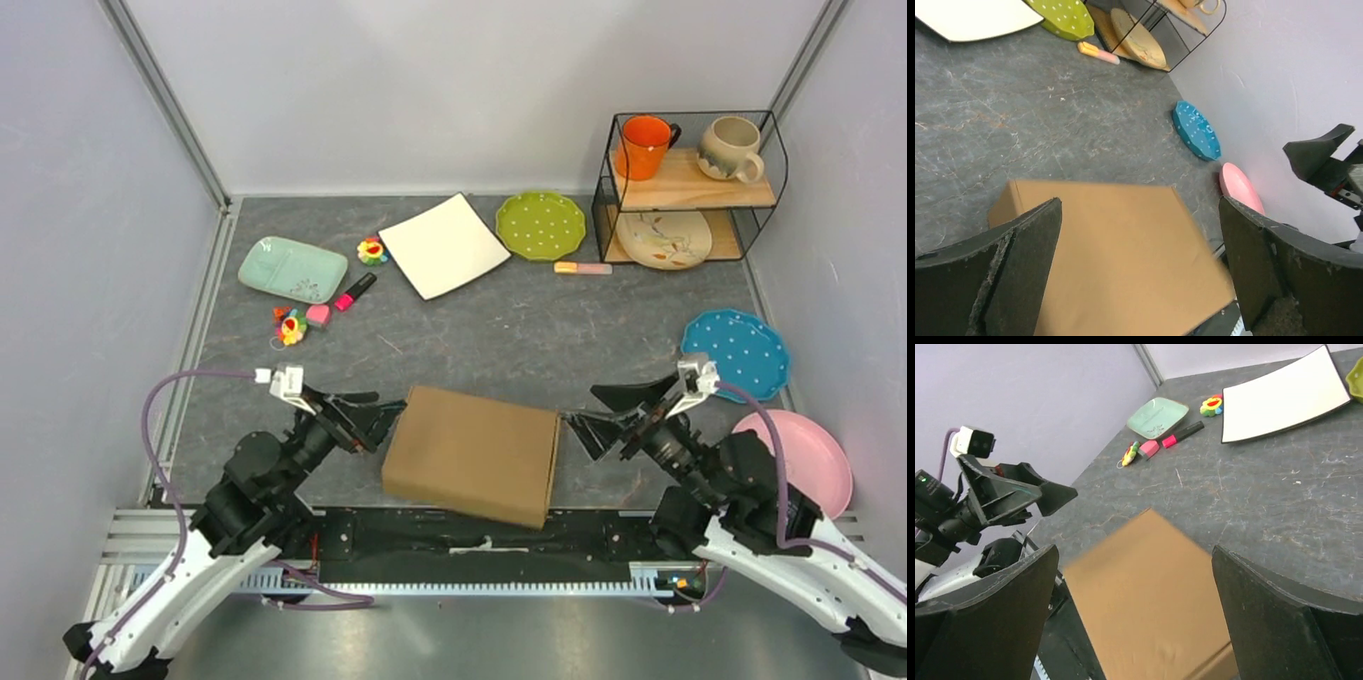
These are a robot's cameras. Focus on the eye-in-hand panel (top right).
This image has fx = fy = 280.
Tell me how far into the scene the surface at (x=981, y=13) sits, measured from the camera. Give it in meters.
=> 0.392 meters.
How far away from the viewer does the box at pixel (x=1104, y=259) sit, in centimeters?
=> 26.3 centimeters.
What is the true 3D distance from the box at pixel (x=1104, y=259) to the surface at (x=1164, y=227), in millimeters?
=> 118 millimeters.
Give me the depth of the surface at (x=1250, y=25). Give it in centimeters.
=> 76.3 centimeters.
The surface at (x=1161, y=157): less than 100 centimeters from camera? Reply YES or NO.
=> YES.
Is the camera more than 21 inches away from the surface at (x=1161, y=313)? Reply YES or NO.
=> NO.
